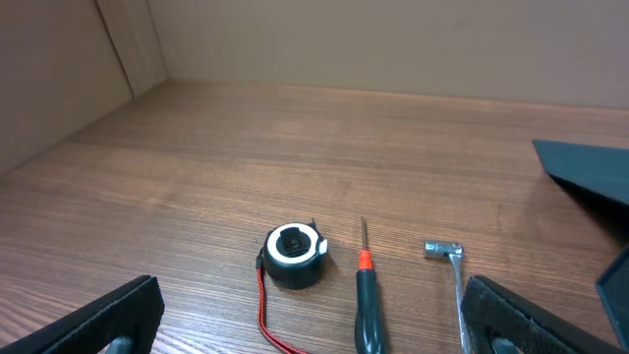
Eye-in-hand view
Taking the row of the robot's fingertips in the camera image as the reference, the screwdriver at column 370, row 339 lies below it.
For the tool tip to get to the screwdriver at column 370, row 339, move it 0.038 metres to the right, 0.126 metres down and 0.078 metres forward.
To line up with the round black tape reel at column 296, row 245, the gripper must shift left.
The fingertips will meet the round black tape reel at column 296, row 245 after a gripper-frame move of 0.016 metres to the left, 0.099 metres down and 0.148 metres forward.
